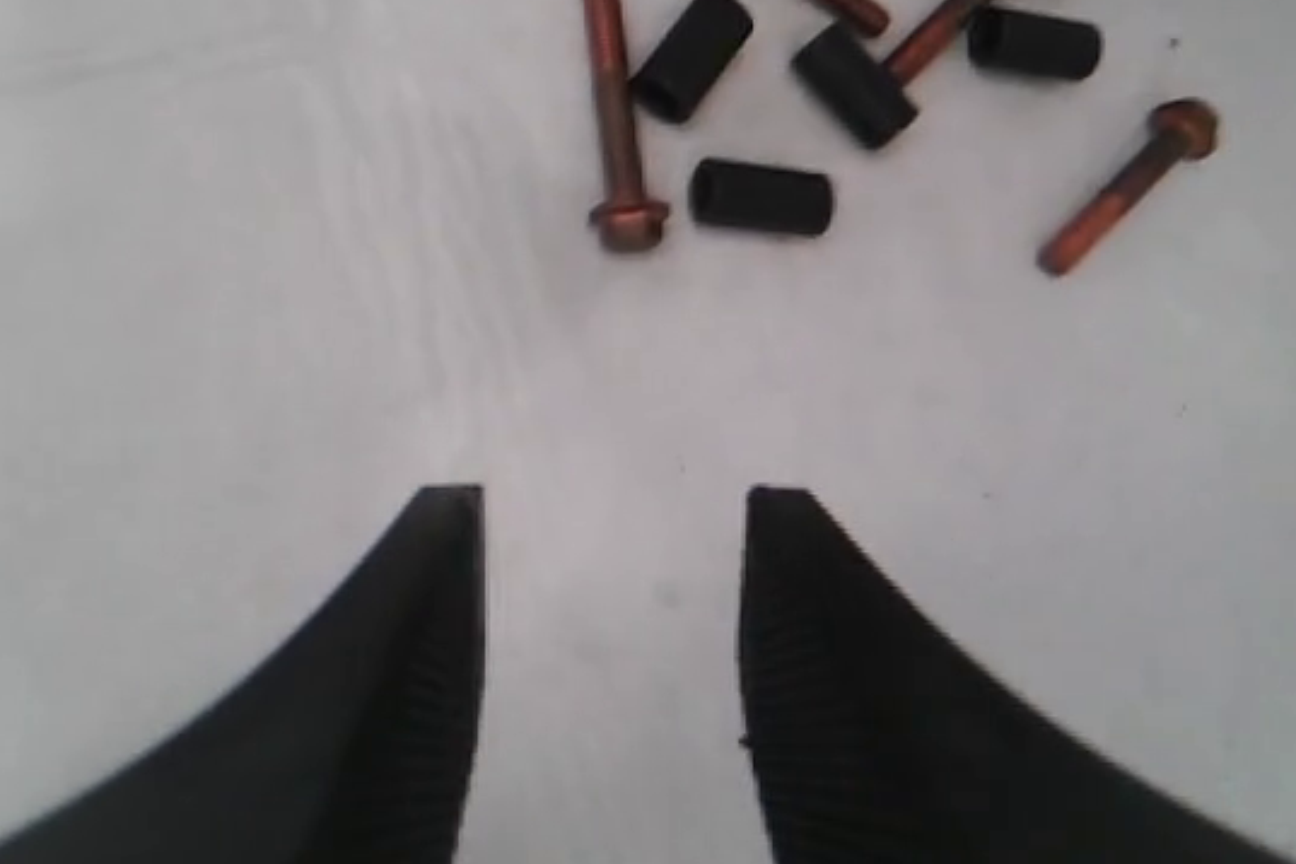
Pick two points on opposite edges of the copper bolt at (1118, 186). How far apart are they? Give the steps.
Real span ~ 6.6 cm
Edges: (1041, 251), (1211, 108)
Span in the image = sqrt((1211 - 1041)**2 + (251 - 108)**2) = 222 px
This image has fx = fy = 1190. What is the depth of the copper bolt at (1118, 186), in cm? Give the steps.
Depth = focal length * real span / span in the image = 1190 * 6.6 / 222 = 35.4 cm
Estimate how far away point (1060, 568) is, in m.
0.32
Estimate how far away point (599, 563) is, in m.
0.28
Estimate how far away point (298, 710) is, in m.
0.08
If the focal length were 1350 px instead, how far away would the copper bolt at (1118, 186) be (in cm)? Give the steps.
Depth = focal length * real span / span in the image = 1350 * 6.6 / 222 = 40.1 cm
